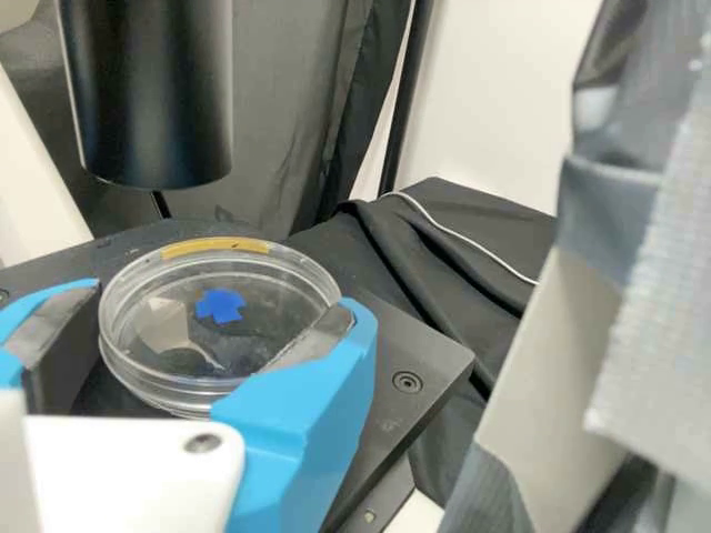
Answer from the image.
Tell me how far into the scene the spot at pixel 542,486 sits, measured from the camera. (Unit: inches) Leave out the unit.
3.1

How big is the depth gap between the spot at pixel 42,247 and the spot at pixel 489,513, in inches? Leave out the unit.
6.0

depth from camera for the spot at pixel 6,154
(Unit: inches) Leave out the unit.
9.3

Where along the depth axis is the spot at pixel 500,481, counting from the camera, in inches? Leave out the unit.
3.4

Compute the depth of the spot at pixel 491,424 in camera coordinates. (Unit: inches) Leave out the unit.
3.3

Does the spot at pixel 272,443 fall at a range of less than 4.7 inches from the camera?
Yes.

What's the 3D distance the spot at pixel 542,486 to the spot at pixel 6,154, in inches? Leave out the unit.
10.6

